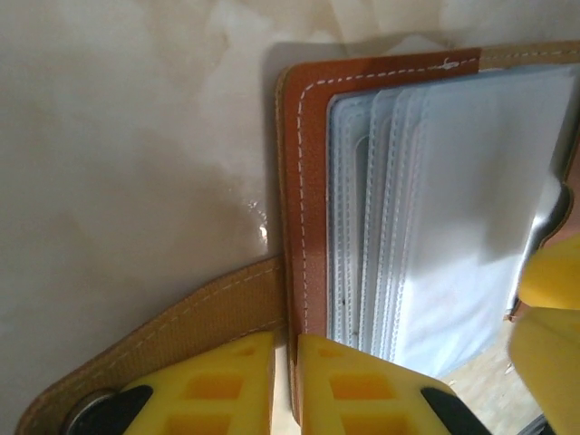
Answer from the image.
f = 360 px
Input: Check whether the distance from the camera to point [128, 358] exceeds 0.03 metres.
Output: yep
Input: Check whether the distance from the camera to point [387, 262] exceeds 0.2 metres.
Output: nope
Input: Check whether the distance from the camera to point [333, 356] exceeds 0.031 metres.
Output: yep
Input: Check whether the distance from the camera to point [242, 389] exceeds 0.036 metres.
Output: yep
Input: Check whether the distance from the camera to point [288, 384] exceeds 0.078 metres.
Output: yep
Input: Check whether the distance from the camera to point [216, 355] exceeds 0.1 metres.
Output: nope
